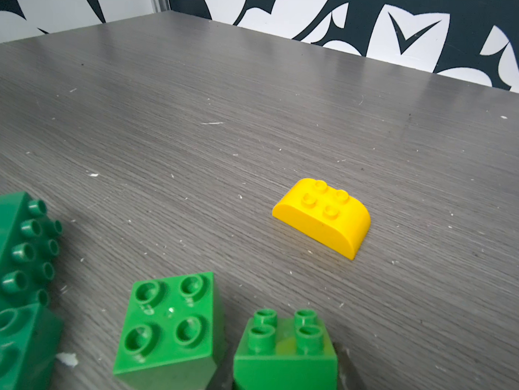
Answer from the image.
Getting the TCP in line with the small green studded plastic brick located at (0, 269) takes 0.13 m left and 0.02 m up.
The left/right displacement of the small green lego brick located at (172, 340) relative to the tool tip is 0.04 m left.
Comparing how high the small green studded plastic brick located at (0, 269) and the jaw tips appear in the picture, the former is higher.
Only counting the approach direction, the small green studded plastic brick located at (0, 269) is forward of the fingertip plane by 0.02 m.
